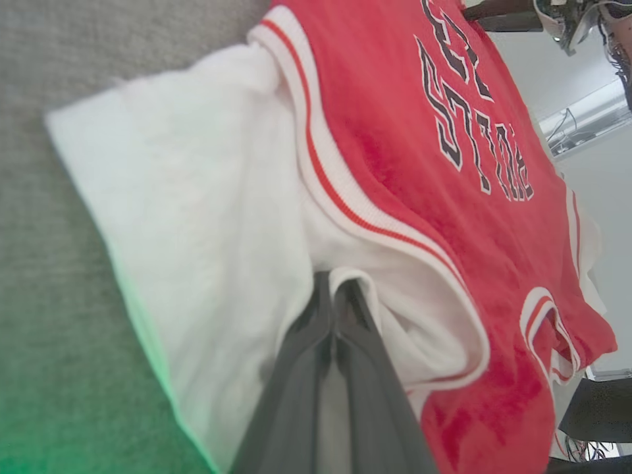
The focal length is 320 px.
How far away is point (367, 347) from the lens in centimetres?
6.8

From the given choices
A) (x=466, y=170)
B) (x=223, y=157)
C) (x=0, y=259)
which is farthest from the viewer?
(x=466, y=170)

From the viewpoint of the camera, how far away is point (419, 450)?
0.170 ft

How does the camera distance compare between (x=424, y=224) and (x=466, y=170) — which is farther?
(x=466, y=170)

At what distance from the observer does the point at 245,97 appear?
7.9cm

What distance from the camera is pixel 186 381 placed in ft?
0.208

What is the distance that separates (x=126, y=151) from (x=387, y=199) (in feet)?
0.236

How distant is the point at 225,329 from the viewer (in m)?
0.070

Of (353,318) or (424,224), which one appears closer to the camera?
(353,318)

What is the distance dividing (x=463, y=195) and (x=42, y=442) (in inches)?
6.21

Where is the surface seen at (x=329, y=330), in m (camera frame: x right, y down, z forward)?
(0.003, 0.021, 0.072)

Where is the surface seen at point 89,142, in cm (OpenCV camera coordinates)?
(-4.1, -1.7, 5.9)

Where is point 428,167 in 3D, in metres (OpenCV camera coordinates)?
(0.044, -0.027, 0.122)

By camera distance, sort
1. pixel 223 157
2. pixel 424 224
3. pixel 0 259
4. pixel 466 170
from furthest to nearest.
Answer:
pixel 466 170 > pixel 424 224 > pixel 223 157 > pixel 0 259

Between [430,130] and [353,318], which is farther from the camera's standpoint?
[430,130]

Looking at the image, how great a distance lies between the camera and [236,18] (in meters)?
0.090

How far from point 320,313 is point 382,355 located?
0.017 m

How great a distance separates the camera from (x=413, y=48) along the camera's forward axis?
0.513 feet

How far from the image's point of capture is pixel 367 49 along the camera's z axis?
12.0 centimetres

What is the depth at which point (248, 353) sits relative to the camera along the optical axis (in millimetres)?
73

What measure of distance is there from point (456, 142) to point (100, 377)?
17.1cm

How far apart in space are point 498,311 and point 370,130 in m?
0.102

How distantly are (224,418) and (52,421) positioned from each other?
1.14 inches
